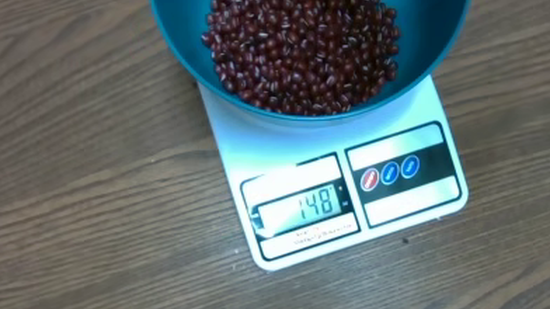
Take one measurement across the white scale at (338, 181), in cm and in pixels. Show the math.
Physical size ≈ 15.0 cm
Edges: (229, 181), (444, 115)
Size in pixels = √((444 - 229)² + (181 - 115)²) = 225 px
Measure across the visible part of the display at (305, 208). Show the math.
Physical size ≈ 5.2 cm
Edges: (262, 222), (337, 198)
Size in pixels = √((337 - 262)² + (222 - 198)²) = 79 px
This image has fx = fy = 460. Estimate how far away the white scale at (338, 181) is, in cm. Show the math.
Distance from the camera = focal length · physical size / size in pixels = 460 · 15.0 / 225 = 30.7 cm
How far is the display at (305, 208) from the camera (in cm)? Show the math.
Distance from the camera = focal length · physical size / size in pixels = 460 · 5.2 / 79 = 30.3 cm
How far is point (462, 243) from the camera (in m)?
0.320
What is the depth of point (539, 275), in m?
0.319
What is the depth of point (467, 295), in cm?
31.7
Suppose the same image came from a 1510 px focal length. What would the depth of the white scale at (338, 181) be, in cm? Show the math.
Distance from the camera = focal length · physical size / size in pixels = 1510 · 15.0 / 225 = 100.7 cm
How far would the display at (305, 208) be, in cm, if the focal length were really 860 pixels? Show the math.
Distance from the camera = focal length · physical size / size in pixels = 860 · 5.2 / 79 = 56.6 cm
